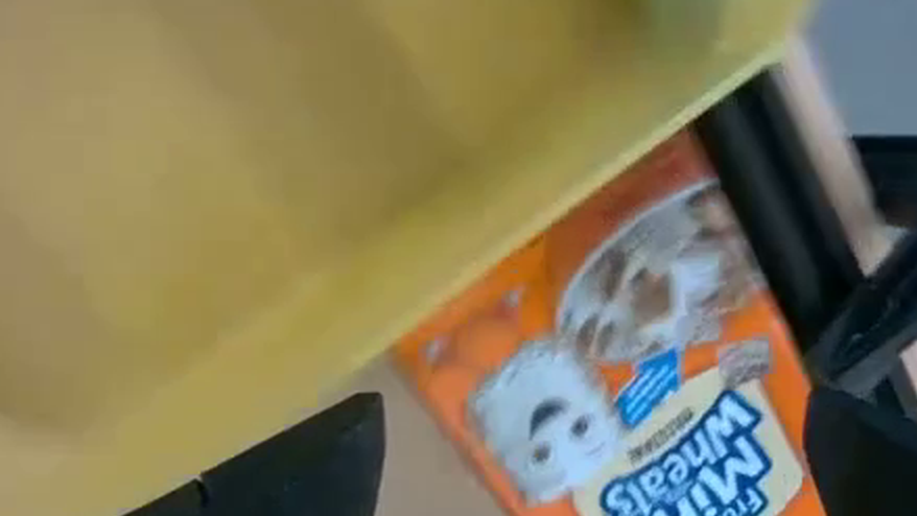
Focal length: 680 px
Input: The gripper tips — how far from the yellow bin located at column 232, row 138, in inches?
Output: roughly 4 inches
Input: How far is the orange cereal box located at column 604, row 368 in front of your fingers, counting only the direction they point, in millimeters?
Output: 30 millimeters from the fingertips.
